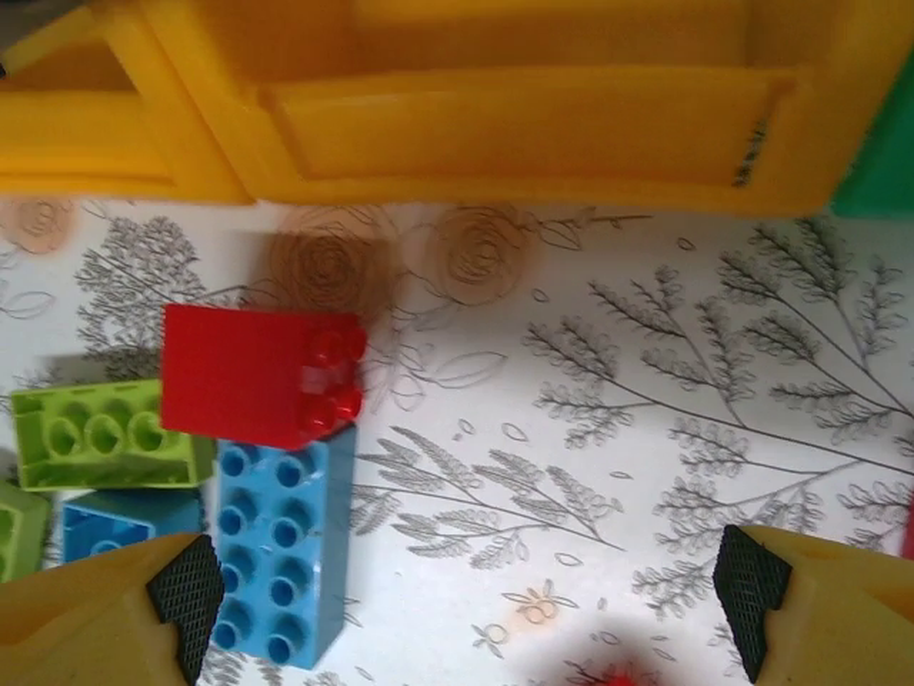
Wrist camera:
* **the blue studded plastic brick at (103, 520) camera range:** 161 mm.
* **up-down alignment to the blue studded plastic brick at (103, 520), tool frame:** 43 mm down.
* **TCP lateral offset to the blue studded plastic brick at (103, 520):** 105 mm left.
